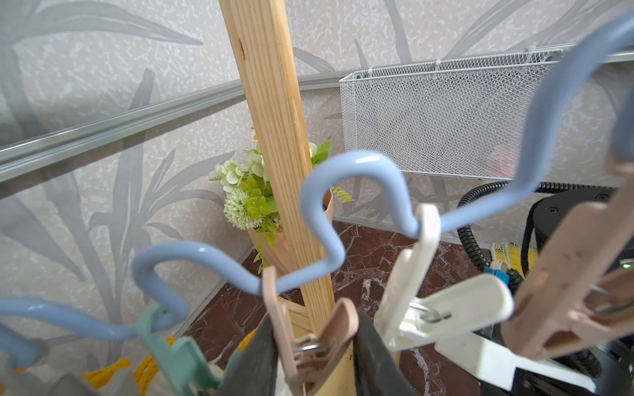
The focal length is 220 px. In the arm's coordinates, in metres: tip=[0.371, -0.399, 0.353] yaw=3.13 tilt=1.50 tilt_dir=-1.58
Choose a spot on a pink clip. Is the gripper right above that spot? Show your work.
Pink clip: at (338, 326)
Where the gripper would land: (316, 322)
Error right in the picture ≈ 0.010 m
Error up in the picture ≈ -0.012 m
Picture right, in the arm's axes = (cos(yaw), sin(yaw)) = (cos(3.13), sin(3.13)) = (-1.000, 0.012)
Picture up, in the arm's axes = (-sin(yaw), cos(yaw)) = (-0.012, -1.000)
Move = error right × picture right + error up × picture up = 0.010 × (-1.000, 0.012) + (-0.012) × (-0.012, -1.000) = (-0.010, 0.012) m
Target = tip + move = (0.371, -0.399) + (-0.010, 0.012) = (0.361, -0.387) m
Distance to move = √((-0.010)² + 0.012²) = 0.016 m
Lined up (within 0.02 m)? 0.016 < 0.02, so yes
